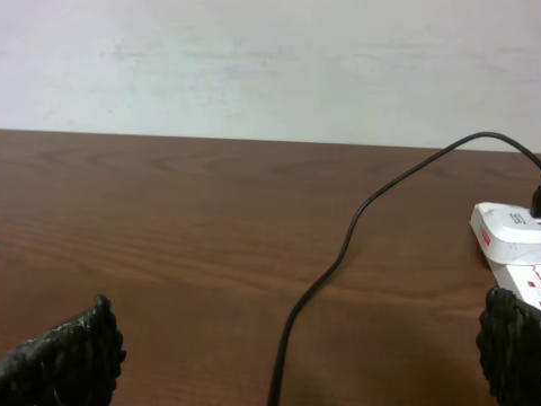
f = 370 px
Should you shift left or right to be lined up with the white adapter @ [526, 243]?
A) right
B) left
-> A) right
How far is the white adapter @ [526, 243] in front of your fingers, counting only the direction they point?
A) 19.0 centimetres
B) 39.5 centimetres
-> A) 19.0 centimetres
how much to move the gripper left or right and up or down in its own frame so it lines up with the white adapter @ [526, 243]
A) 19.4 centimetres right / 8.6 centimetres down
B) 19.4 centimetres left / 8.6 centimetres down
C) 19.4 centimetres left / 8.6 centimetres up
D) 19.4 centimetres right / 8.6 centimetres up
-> A) 19.4 centimetres right / 8.6 centimetres down
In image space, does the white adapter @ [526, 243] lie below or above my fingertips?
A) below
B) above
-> B) above
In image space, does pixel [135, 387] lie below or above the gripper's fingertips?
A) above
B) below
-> B) below
